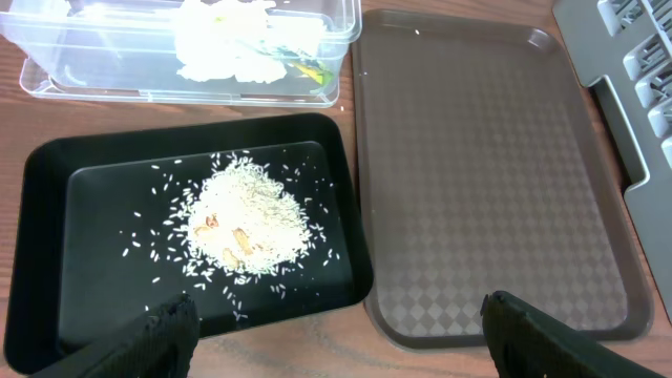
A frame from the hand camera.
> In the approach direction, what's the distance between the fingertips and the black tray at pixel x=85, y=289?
14.7 centimetres more.
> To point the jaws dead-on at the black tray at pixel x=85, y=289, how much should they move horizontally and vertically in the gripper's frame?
It's 21.3 centimetres left and 12.9 centimetres down in the gripper's frame.
